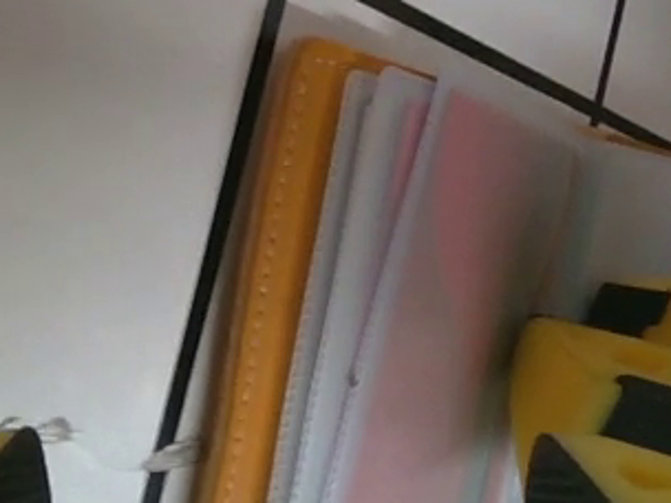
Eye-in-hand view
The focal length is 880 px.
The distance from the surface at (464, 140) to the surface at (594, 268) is six centimetres.
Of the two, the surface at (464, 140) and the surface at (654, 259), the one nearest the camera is the surface at (464, 140).
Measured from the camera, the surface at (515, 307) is eighteen centimetres away.
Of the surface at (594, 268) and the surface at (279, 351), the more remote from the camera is the surface at (594, 268).
